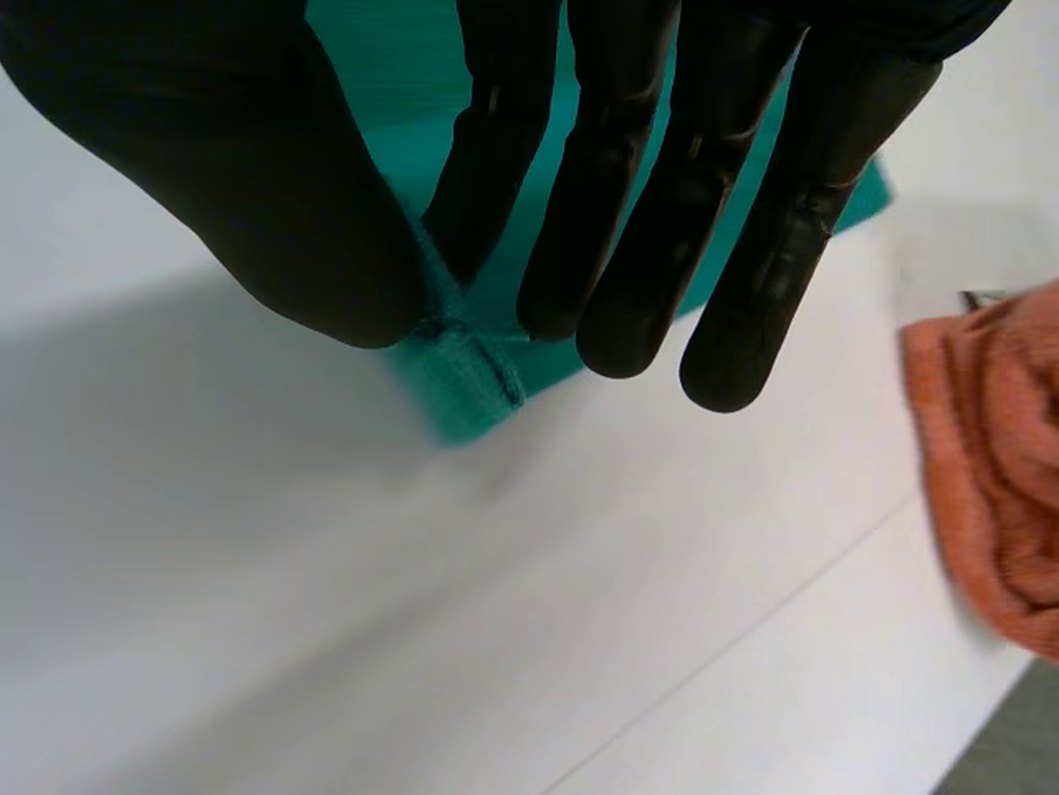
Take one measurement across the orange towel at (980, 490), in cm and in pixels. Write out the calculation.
Physical size ~ 15.7 cm
Edges: (980, 310), (980, 615)
Apparent size = 615 - 310 = 305 px
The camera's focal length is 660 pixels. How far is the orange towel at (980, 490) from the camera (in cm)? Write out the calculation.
Depth = focal length * physical size / apparent size = 660 * 15.7 / 305 = 34.0 cm
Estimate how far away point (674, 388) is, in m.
0.268
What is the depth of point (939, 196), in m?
0.390
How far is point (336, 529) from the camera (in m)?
0.198
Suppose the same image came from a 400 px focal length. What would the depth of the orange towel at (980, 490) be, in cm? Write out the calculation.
Depth = focal length * physical size / apparent size = 400 * 15.7 / 305 = 20.6 cm
